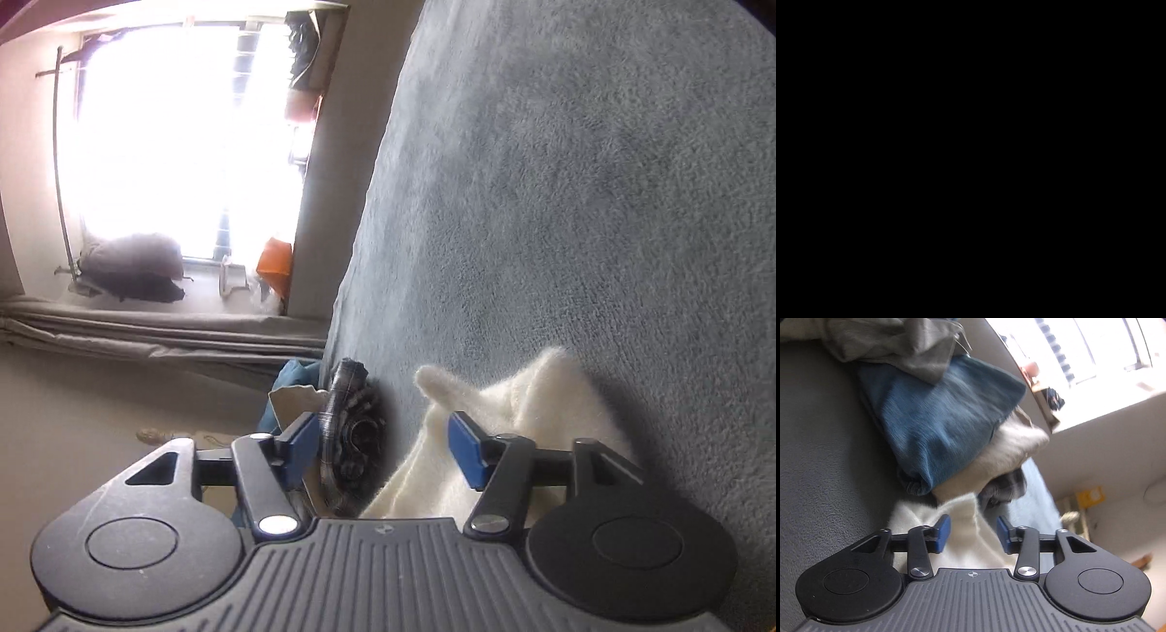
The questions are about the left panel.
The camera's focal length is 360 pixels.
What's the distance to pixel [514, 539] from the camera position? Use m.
0.053 m
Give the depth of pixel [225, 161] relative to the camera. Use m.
1.843 m
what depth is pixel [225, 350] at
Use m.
1.568 m
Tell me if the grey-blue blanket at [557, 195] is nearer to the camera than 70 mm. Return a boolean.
false
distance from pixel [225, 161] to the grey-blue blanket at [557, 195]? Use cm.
219.3 cm
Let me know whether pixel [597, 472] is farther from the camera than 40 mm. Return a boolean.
true
